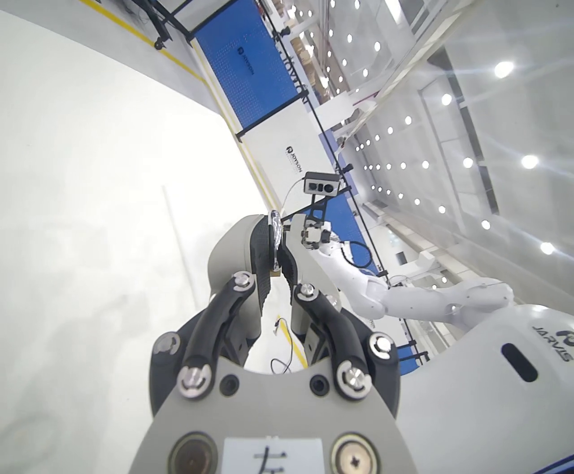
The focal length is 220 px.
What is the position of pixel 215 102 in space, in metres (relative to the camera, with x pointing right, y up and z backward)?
(-0.856, 1.807, -2.818)

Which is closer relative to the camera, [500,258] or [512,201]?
[512,201]

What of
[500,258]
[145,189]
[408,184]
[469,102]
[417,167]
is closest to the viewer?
[145,189]

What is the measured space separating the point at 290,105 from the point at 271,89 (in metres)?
0.333

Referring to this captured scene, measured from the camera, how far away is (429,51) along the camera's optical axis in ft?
11.887

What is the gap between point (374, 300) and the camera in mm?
556

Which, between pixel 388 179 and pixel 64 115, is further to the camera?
pixel 388 179

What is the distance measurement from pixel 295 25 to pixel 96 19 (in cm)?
499.2

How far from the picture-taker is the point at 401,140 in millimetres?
5543

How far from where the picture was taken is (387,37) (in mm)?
4039

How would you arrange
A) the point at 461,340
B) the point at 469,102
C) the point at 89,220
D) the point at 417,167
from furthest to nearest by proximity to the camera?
the point at 417,167
the point at 469,102
the point at 461,340
the point at 89,220

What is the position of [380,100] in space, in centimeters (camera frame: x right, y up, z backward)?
(254.3, 341.7, -523.3)

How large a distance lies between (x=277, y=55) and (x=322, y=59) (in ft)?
13.243

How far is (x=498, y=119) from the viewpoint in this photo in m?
3.156

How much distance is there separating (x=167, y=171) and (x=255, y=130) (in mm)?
3027

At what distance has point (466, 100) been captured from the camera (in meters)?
3.560

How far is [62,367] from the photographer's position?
0.151m

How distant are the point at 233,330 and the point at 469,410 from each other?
0.433 meters

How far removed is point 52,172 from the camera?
7.61 inches

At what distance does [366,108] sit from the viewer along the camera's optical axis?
5515 millimetres

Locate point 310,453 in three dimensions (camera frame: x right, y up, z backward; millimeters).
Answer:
(7, -51, -48)

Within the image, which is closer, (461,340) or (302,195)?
(461,340)

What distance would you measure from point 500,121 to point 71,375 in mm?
5212
